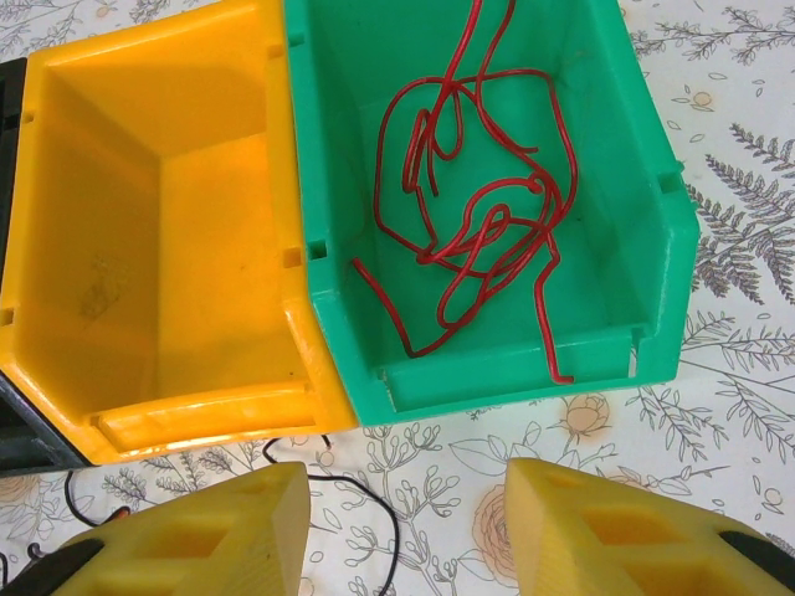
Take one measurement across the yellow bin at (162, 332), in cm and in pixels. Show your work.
Physical size ≈ 18.0 cm
Edge pixels: (113, 33), (187, 446)
Size in pixels = sqrt((187 - 113)^2 + (446 - 33)^2) = 420 px
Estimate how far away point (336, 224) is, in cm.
16.7
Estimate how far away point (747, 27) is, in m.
0.24
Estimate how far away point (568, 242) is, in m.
0.22
